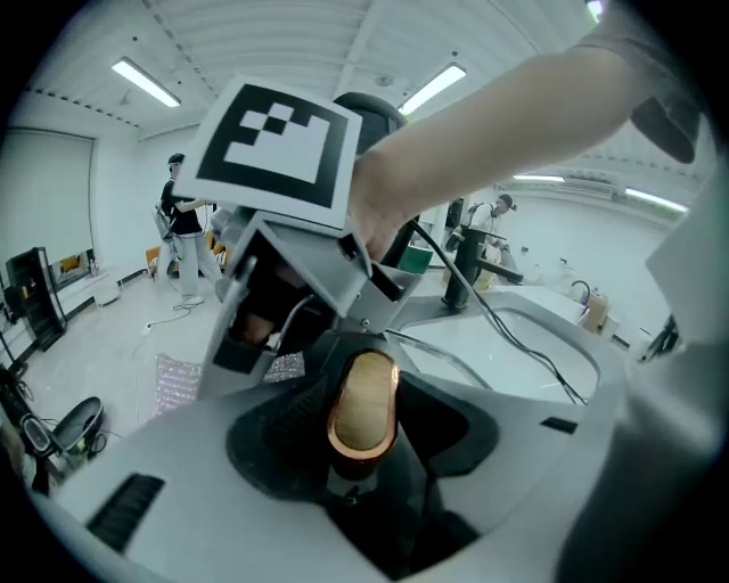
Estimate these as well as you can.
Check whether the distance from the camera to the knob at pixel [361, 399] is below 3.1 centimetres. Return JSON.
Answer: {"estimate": false}
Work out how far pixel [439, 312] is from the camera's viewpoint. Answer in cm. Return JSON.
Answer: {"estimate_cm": 35.1}
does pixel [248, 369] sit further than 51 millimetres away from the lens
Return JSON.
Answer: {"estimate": true}
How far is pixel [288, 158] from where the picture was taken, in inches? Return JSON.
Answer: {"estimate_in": 2.6}
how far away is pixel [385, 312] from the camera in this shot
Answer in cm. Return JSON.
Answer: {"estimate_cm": 13.4}
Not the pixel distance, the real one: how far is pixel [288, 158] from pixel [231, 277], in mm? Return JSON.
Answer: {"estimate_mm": 64}
